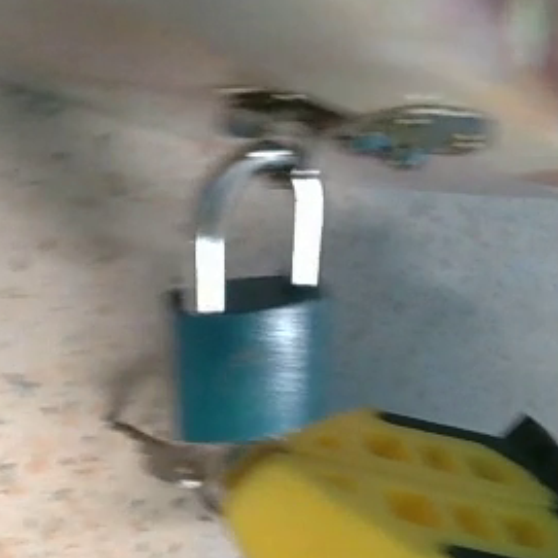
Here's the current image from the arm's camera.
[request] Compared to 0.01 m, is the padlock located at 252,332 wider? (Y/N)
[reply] Y
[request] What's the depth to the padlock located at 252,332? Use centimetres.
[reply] Its depth is about 12 cm.
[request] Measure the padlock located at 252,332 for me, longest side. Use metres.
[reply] Around 0.04 m long.
